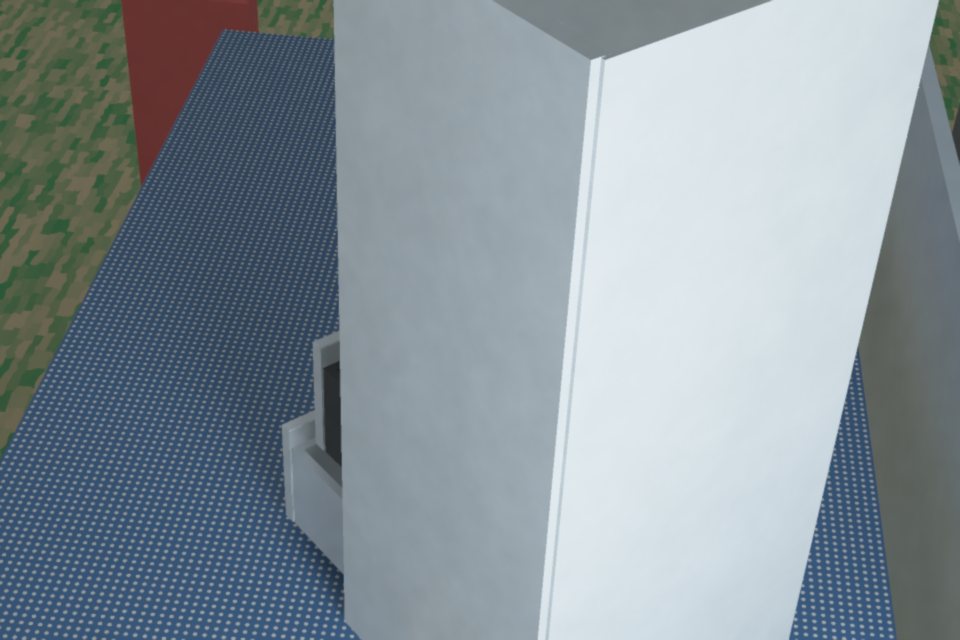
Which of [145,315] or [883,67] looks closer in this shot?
[883,67]

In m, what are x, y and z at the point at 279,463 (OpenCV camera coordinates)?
(-0.200, 0.143, 1.587)

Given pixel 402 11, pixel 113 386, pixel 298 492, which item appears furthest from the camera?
pixel 113 386

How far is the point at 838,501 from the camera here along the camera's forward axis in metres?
1.576

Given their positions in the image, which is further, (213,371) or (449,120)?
(213,371)

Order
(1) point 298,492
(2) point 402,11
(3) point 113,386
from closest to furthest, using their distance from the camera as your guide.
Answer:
(2) point 402,11 → (1) point 298,492 → (3) point 113,386

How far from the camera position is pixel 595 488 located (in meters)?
1.083

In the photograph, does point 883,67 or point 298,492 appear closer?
point 883,67

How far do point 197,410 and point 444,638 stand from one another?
486 mm

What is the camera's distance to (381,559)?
4.314ft

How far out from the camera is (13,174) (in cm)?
346.0

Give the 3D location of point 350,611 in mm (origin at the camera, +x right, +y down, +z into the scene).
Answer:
(-115, 258, 1408)

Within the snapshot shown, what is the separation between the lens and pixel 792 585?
4.483 ft

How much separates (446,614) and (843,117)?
0.498m

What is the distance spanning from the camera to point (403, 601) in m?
1.309

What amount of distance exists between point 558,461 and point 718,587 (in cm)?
30.0

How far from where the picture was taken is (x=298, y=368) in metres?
1.707

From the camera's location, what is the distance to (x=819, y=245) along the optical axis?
1.105 metres

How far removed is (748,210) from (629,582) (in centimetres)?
31.4

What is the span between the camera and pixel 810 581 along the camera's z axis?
58.58 inches

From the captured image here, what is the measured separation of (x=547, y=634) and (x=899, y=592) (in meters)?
0.748

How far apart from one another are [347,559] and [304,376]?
1.193 ft

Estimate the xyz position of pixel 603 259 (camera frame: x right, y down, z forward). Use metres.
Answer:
(0.074, -0.036, 0.955)
